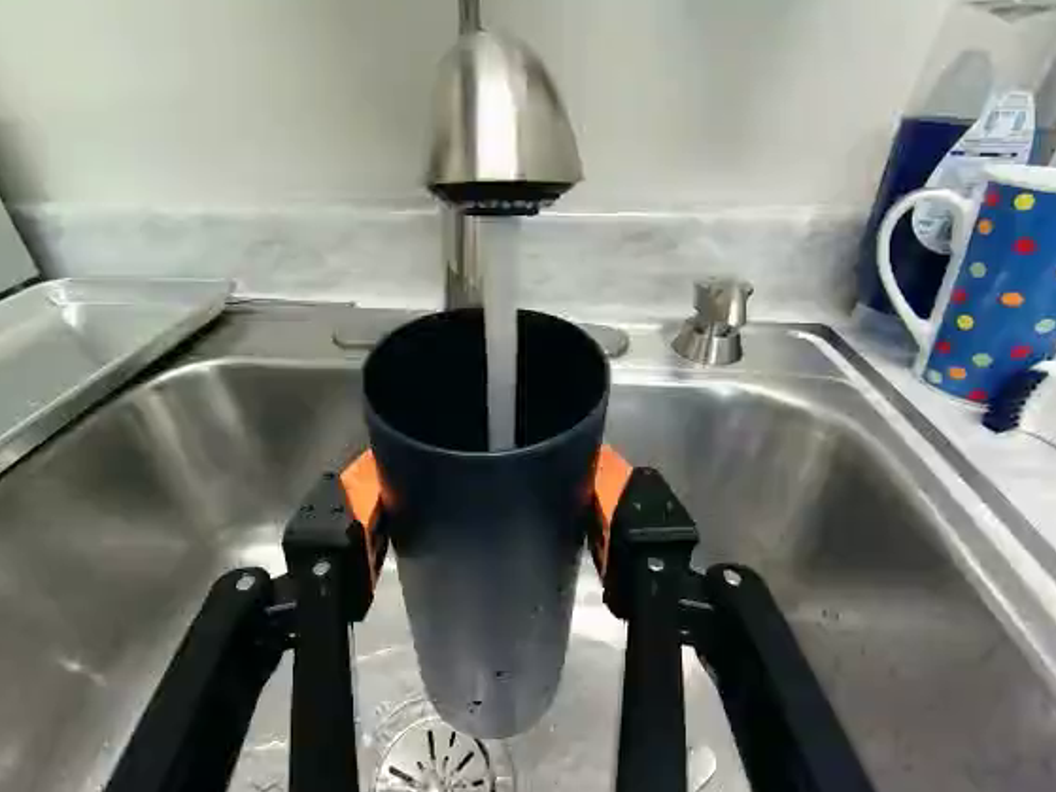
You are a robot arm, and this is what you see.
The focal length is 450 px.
Query: How much does the faucet at [707, 339] measure along its longest side? Answer in mm. Roughly is fine.
Result: My estimate is 70 millimetres.
Query: How far are the drain at [431, 768] and the faucet at [707, 339] from each other? Answer in mm. Roughly is fine.
Result: I'd say 386 millimetres.
Query: At what distance from the camera does the faucet at [707, 339] appear? Answer in mm. Roughly is fine.
Result: 366 millimetres, roughly.
